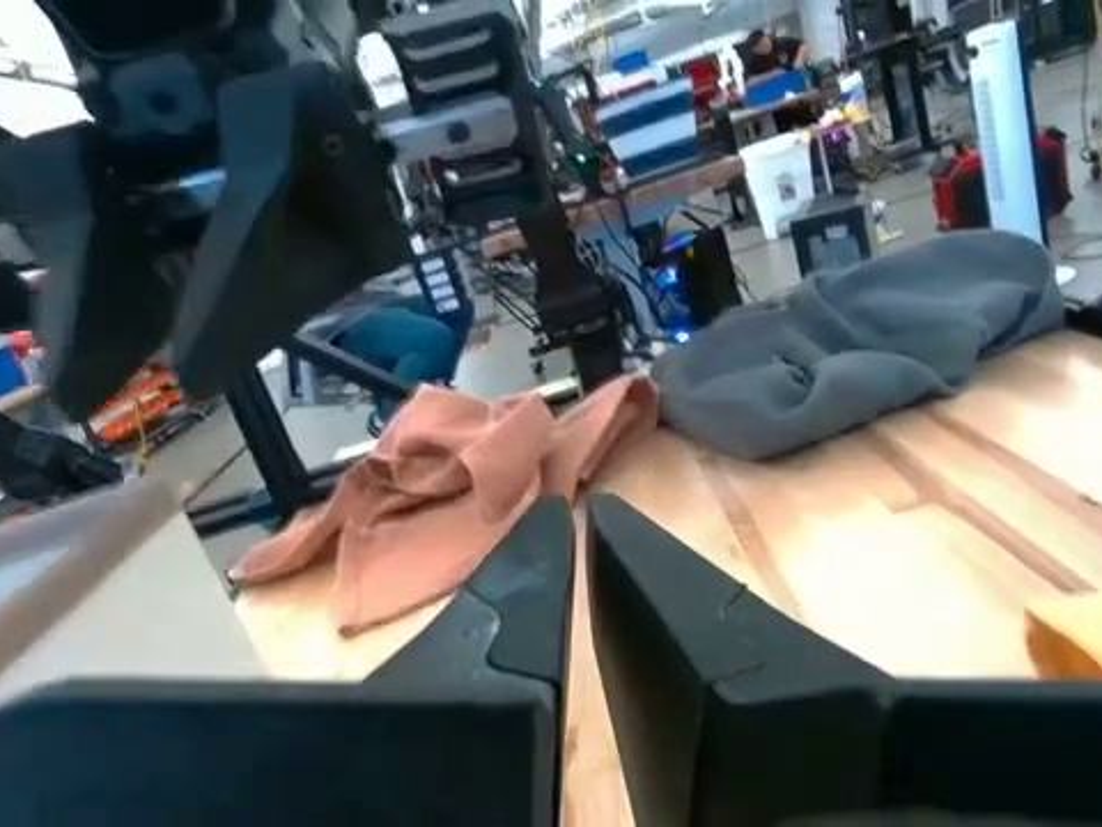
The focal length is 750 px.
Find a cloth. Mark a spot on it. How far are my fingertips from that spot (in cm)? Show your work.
Where the fingertips would meet: at (575, 541), depth ≈ 10.9 cm
Cloth: at (868, 343), depth ≈ 59.0 cm
Ahead = object depth - fingertip depth = 59.0 - 10.9 = 48.1 cm
Right of the fingertips ≈ 28.0 cm
Down from the fingertips ≈ -7.4 cm
Straight-line distance = sqrt(ahead^2 + right^2 + down^2) = sqrt(48.1^2 + 28.0^2 + (-7.4)^2) = 56.1 cm
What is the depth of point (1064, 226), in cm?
319.0
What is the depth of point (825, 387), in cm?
53.8
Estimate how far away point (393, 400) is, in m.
0.790
